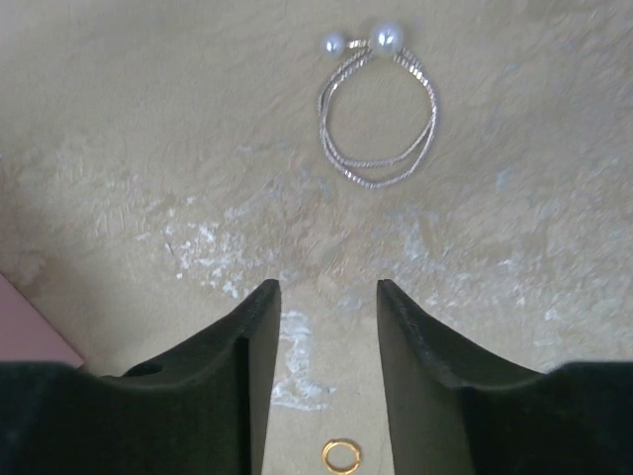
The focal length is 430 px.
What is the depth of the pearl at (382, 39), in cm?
19.0
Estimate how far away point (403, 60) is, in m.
0.202
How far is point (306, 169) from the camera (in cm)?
21.3
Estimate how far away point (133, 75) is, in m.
0.209
